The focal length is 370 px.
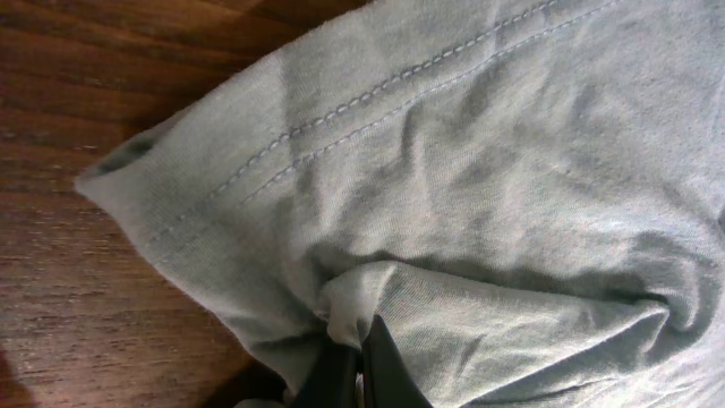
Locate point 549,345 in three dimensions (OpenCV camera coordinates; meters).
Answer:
(0.067, 0.051, 0.132)

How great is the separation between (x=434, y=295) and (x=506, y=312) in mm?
29

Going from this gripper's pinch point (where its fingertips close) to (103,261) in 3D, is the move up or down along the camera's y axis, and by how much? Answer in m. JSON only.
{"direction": "up", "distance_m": 0.021}

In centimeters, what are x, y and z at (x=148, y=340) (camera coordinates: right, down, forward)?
(-5.1, 3.2, 8.7)

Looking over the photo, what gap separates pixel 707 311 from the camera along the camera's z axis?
0.15 metres

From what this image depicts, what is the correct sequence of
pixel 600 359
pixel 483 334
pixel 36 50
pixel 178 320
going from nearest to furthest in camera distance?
1. pixel 36 50
2. pixel 178 320
3. pixel 483 334
4. pixel 600 359

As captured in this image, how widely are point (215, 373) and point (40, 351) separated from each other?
0.04 meters

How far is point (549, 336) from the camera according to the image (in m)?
0.13

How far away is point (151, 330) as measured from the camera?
0.09 meters

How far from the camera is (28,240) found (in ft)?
0.24

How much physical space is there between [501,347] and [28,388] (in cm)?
13.0

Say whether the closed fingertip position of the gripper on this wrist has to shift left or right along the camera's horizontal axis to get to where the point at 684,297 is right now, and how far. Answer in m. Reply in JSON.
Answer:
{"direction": "right", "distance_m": 0.136}

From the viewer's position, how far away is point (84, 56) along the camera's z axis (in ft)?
0.23

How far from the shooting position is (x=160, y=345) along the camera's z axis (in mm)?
89

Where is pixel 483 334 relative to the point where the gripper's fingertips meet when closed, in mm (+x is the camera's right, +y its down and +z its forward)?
(41, 9, 26)

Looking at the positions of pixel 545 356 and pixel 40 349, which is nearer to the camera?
pixel 40 349

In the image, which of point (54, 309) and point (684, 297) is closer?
point (54, 309)

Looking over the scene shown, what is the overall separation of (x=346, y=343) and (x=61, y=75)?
2.99 inches

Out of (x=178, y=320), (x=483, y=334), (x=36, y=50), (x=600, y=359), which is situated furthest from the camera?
(x=600, y=359)

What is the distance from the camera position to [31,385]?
0.08 m

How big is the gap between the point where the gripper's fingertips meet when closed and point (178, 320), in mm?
45

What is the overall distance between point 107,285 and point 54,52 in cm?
4.8

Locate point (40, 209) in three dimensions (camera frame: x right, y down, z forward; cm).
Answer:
(-6.5, 0.1, 7.3)

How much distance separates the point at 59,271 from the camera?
3.03 inches

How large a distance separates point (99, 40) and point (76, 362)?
0.07 meters

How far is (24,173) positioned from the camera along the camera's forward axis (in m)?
0.07

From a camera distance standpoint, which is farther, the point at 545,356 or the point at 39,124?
the point at 545,356
